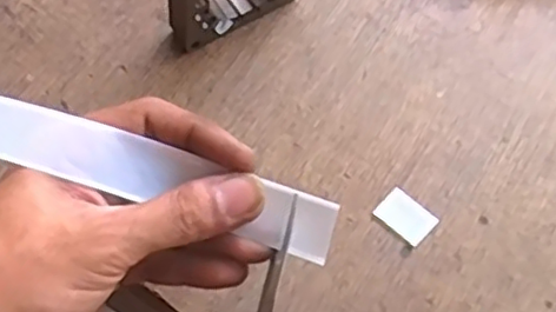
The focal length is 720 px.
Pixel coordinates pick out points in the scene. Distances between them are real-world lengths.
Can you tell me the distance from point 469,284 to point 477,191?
0.155ft

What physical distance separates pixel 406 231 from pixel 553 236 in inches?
2.84

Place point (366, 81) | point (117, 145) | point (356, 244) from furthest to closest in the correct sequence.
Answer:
point (366, 81) → point (356, 244) → point (117, 145)

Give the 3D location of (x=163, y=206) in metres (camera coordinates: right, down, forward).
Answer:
(-0.043, 0.019, 0.269)

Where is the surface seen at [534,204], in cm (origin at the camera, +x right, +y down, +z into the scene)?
(12.5, 2.3, 36.8)

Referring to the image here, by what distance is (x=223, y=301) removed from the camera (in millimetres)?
331

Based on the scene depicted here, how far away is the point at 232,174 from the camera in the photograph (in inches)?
11.16

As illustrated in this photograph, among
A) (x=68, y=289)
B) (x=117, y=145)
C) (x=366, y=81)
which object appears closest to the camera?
(x=68, y=289)

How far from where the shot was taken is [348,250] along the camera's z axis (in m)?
0.348

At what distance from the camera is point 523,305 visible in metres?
0.347

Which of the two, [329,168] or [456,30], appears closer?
[329,168]

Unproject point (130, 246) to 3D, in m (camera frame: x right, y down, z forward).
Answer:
(-0.054, 0.033, 0.260)

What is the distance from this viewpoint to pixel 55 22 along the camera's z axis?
0.377 metres

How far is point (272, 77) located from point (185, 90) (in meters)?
0.047

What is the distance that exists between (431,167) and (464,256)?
4.6 centimetres

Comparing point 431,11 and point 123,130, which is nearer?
point 123,130

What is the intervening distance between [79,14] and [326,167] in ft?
0.512

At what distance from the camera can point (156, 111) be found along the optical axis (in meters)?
0.287

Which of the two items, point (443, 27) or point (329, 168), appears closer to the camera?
point (329, 168)

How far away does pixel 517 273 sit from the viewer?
1.157ft

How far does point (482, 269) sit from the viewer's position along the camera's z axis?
1.154ft

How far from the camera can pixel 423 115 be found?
1.251 feet

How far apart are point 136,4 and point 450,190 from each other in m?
0.192
